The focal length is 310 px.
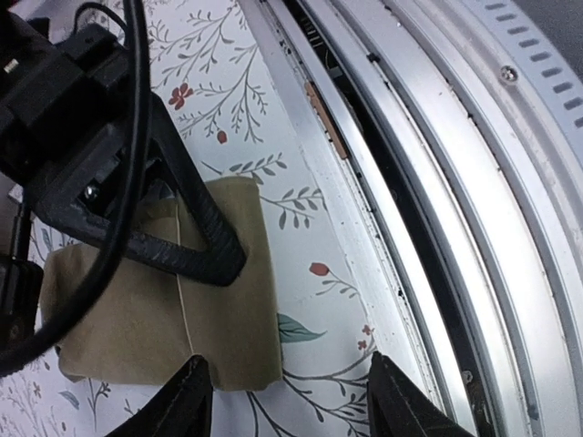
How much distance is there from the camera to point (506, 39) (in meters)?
0.130

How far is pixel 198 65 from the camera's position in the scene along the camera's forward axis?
18.1 centimetres

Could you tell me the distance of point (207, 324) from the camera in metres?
0.117

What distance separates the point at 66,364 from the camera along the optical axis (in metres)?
0.140

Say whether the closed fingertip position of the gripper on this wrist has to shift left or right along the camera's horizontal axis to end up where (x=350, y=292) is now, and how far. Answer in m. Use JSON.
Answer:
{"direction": "right", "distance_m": 0.026}

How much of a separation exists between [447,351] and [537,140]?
113 millimetres

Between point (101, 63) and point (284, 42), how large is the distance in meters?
0.116

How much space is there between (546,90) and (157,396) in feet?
0.698

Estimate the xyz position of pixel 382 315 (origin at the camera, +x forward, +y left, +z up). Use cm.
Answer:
(12.5, -4.0, -4.4)

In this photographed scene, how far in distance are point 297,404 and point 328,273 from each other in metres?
0.063

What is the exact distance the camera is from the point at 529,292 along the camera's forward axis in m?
0.106

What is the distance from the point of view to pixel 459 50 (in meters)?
0.136

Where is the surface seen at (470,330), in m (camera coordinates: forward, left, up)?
(0.123, -0.086, -0.055)

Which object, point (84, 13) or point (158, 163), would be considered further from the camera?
point (84, 13)

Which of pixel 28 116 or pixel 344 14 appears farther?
pixel 344 14

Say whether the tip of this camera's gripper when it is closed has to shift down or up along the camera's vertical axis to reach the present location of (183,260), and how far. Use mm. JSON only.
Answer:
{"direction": "up", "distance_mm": 34}

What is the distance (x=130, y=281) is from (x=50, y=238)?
4.45 inches

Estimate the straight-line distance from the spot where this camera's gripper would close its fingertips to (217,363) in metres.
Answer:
0.038

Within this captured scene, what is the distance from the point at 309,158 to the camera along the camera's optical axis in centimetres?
14.7

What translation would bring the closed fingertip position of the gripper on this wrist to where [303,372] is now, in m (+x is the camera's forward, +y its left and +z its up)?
(0.032, -0.006, -0.019)

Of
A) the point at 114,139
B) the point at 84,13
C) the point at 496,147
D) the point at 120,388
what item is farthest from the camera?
the point at 84,13

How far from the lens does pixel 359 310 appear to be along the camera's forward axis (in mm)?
126

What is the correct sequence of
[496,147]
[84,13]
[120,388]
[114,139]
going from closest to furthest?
1. [114,139]
2. [496,147]
3. [120,388]
4. [84,13]

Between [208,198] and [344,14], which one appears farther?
[344,14]

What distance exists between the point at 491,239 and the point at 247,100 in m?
0.143

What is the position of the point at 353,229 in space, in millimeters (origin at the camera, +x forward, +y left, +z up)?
(136, -29, -7)

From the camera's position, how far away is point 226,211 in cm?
12.8
